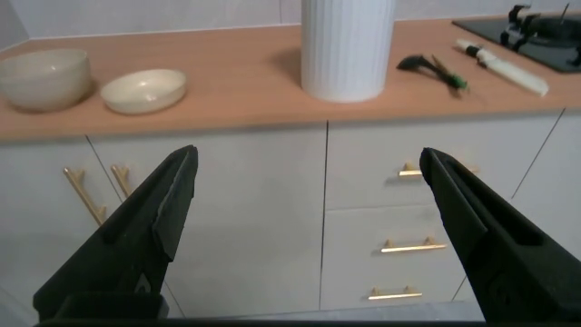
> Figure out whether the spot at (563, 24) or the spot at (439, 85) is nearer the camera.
The spot at (439, 85).
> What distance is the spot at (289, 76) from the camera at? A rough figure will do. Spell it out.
Fifty-five centimetres.
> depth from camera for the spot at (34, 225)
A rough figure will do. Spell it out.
Fifty-nine centimetres.
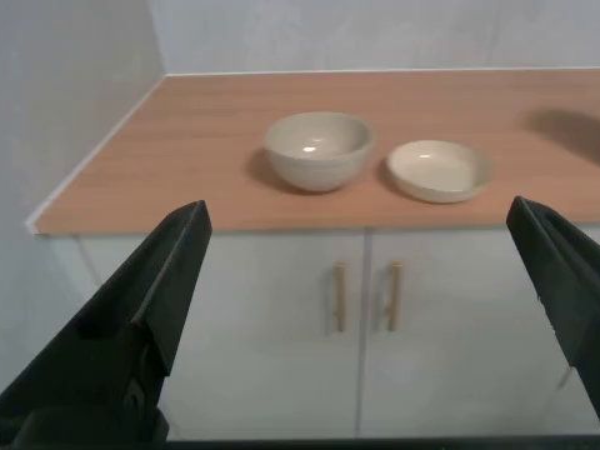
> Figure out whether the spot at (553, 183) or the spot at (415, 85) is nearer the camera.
The spot at (553, 183).
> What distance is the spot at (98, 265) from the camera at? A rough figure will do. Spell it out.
Fifty-six centimetres.
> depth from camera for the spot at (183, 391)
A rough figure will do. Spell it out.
Seventy-eight centimetres.
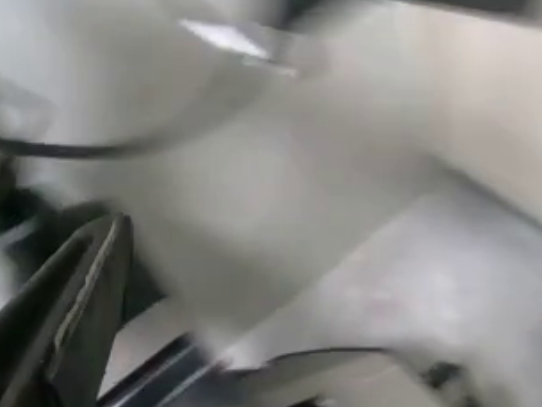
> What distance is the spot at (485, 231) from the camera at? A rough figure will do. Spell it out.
One hundred two centimetres.
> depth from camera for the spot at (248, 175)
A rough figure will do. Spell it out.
Eighty-eight centimetres.
